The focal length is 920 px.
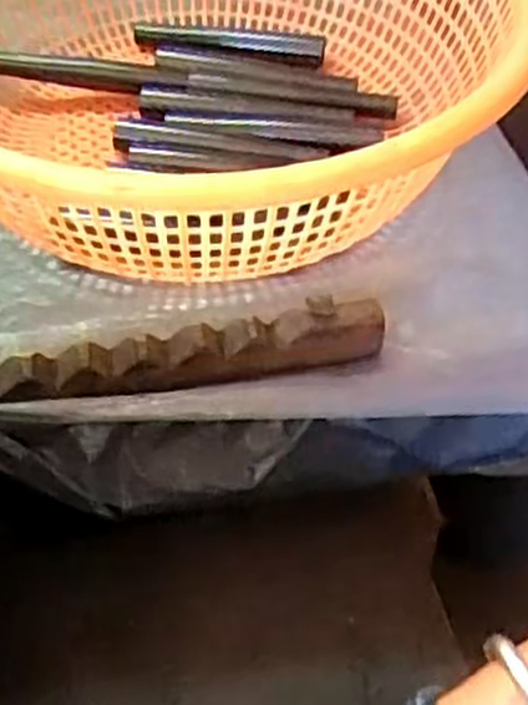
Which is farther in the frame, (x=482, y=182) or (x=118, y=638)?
(x=482, y=182)

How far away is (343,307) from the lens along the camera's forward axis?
490 millimetres

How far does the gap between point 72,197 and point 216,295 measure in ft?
0.43

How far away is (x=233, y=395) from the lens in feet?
1.55

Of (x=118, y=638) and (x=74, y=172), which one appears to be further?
(x=118, y=638)

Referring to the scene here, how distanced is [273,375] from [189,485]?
2.93 inches

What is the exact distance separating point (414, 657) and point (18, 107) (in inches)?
17.63

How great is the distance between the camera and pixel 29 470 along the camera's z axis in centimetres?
46.9

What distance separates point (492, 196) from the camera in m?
0.58

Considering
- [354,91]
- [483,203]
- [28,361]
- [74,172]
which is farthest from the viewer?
[354,91]

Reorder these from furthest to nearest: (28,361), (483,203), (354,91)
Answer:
1. (354,91)
2. (483,203)
3. (28,361)

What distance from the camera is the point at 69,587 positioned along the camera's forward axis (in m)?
0.54

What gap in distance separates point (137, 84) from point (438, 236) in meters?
0.24

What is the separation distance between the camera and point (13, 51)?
2.078 ft

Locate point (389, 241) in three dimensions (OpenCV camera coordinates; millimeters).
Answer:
(76, -68, 563)

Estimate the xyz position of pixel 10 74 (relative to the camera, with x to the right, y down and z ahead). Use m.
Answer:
(-0.178, -0.196, 0.632)

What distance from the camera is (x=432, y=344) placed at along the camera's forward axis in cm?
51.3

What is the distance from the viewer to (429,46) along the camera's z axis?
24.96 inches

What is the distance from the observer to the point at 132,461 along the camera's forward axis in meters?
0.48

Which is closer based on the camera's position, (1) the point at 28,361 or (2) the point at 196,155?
(1) the point at 28,361

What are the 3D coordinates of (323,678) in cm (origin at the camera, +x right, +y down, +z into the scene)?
(3.2, 18.0, 51.3)

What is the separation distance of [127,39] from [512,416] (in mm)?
419

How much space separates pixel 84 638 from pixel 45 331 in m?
0.17
